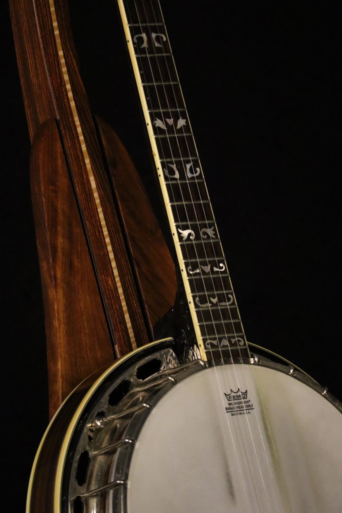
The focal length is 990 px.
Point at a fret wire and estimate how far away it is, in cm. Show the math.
Position in the image: (222, 335)
Endpoints: (201, 337), (244, 333)
Apparent size = sqrt((244 - 201)^2 + (337 - 333)^2) = 43 px
Real size ≈ 4.8 cm
Depth = focal length * real size / apparent size = 990 * 4.8 / 43 = 110.5 cm
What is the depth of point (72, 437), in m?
1.004
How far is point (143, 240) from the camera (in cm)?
128.9
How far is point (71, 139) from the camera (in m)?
1.246
